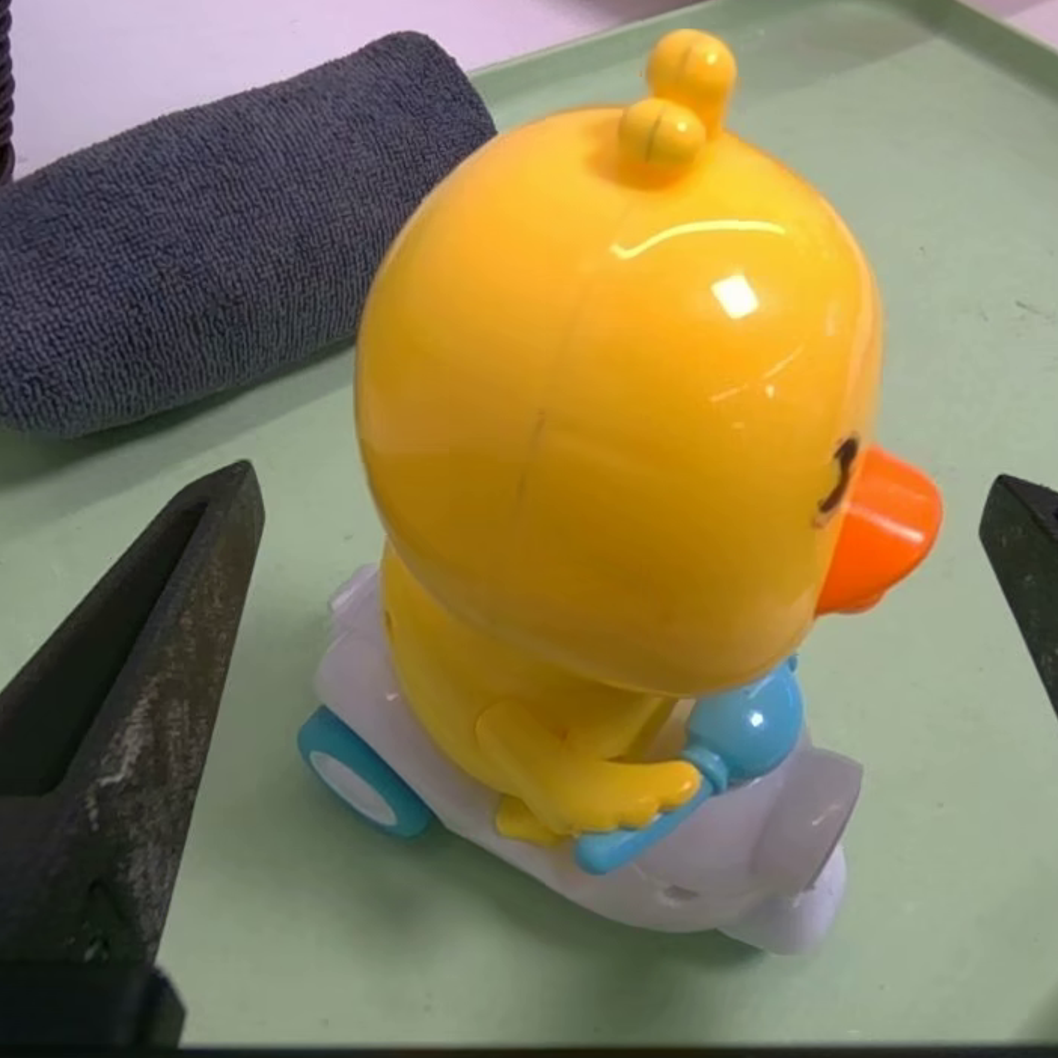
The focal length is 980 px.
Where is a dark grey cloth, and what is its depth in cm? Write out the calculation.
Position in the image: (146, 276)
Edge pixels: (166, 116), (275, 373)
Size in the image = sqrt((275 - 166)**2 + (373 - 116)**2) = 279 px
Physical size ~ 5.4 cm
Depth = focal length * physical size / size in the image = 980 * 5.4 / 279 = 19.0 cm
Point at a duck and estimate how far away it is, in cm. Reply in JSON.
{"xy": [642, 495], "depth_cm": 8.0}
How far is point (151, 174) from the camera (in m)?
0.185
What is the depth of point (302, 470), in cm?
20.5
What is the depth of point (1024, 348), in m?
0.250
